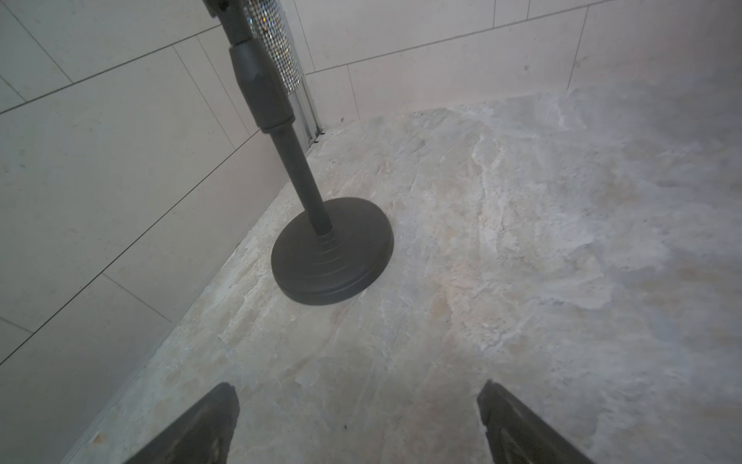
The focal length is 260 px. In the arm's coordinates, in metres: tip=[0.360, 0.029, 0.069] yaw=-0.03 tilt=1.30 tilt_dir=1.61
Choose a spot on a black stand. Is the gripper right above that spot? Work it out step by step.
Black stand: pixel (333, 247)
Going straight down, the gripper lands at: (390, 435)
Gap right in the image ≈ -0.035 m
Gap up in the image ≈ 0.122 m
Image right, in the arm's axes = (cos(yaw), sin(yaw)) = (cos(-0.03), sin(-0.03)) = (1.000, -0.030)
Image up, in the arm's axes = (-sin(yaw), cos(yaw)) = (0.030, 1.000)
Move = gap right · image right + gap up · image up = -0.035 · (1.000, -0.030) + 0.122 · (0.030, 1.000) = (-0.031, 0.123) m
Target = tip + move = (0.360, 0.029) + (-0.031, 0.123) = (0.329, 0.152) m
Length of the move = √((-0.031)² + 0.123²) = 0.127 m
Lined up (within 0.02 m)? 0.127 ≥ 0.02, so no
